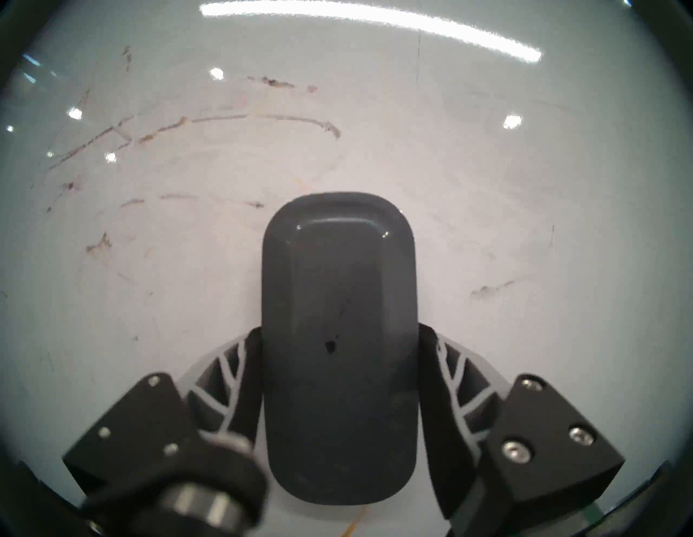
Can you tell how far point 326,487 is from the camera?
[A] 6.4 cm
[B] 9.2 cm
[B] 9.2 cm
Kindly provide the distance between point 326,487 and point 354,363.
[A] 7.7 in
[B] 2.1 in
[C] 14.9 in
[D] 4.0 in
[B] 2.1 in
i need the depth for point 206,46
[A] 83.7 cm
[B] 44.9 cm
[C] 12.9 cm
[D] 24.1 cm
[C] 12.9 cm
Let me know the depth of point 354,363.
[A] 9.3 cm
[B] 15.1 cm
[A] 9.3 cm
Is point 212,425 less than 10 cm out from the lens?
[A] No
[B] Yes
[B] Yes
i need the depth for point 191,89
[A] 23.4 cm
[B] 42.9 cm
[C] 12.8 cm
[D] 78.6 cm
[C] 12.8 cm
